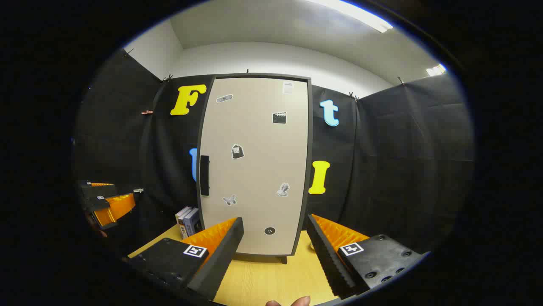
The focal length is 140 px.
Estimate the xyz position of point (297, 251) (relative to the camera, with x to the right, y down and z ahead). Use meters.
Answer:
(0.143, 0.608, 0.582)

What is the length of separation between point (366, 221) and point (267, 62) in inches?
76.31

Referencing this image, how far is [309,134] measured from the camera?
0.440m

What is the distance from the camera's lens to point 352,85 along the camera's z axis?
117.2cm

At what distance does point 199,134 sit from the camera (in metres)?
0.419

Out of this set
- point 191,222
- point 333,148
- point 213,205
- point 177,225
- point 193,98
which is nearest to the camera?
point 213,205

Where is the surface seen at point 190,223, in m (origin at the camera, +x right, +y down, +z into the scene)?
(-0.397, 0.370, 0.499)

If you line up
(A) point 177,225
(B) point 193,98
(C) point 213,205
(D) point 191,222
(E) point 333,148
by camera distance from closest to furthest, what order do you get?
(C) point 213,205, (D) point 191,222, (A) point 177,225, (B) point 193,98, (E) point 333,148

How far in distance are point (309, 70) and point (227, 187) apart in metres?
1.454

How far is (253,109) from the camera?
431mm

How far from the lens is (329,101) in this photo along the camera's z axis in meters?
1.108

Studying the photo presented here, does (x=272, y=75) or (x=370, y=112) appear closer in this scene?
(x=272, y=75)

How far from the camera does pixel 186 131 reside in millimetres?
877

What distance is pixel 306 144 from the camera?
1.442ft

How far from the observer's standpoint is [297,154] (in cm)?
43.7

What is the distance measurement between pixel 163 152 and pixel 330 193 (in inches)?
56.92

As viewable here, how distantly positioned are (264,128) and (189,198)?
89.3 centimetres

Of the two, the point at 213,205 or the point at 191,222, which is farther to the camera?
the point at 191,222

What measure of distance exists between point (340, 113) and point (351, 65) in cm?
98.1

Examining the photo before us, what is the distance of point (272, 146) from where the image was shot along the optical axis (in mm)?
431

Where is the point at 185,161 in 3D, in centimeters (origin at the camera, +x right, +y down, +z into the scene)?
(-64.8, 4.2, 87.3)

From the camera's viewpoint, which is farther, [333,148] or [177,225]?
[333,148]

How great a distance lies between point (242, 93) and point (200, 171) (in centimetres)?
33.8
